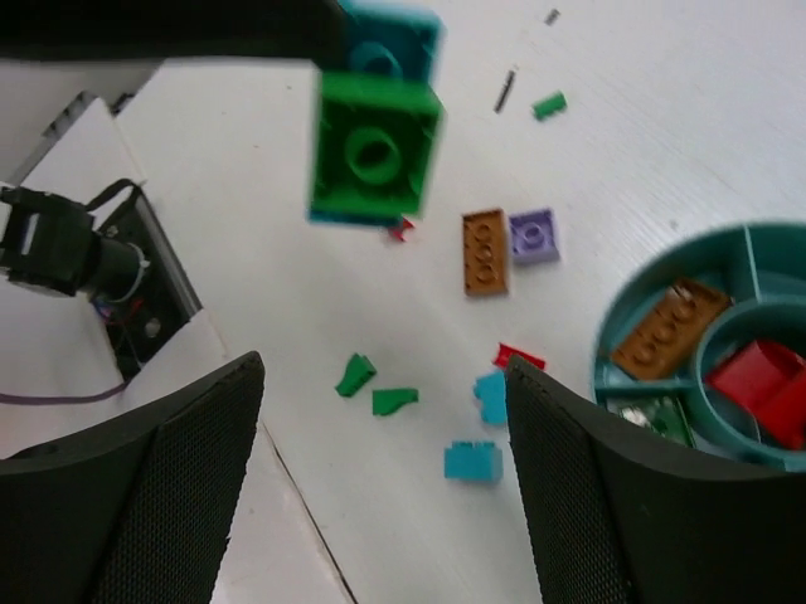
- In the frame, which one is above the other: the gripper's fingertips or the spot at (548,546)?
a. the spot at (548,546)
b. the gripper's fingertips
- b
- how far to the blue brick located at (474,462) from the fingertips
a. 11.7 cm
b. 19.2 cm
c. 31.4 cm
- b
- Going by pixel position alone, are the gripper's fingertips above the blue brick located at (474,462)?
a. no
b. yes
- b
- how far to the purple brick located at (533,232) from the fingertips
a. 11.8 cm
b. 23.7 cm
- b
